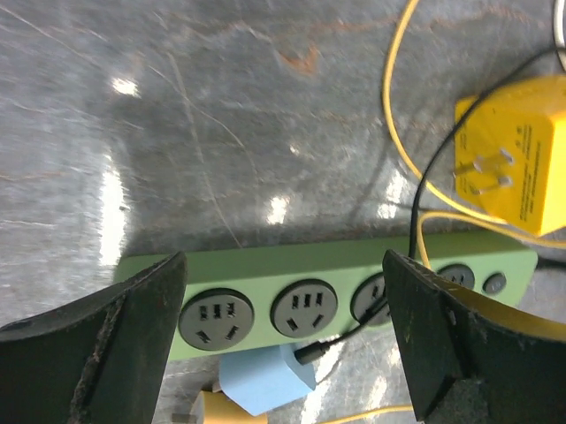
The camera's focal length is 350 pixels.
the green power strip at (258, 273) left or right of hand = left
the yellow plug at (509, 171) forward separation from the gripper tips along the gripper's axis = 4 cm
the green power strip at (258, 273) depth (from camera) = 17 cm
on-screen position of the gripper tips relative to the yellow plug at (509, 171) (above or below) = below
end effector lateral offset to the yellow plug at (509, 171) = right by 11 cm
